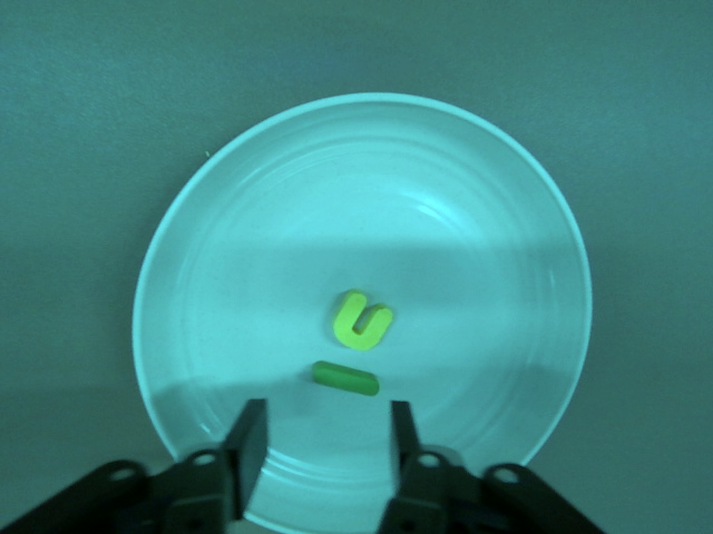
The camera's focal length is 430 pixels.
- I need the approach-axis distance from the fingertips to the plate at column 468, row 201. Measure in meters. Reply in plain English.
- 0.043 m from the fingertips.
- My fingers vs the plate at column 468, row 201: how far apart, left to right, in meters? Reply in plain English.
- Approximately 0.061 m to the right.
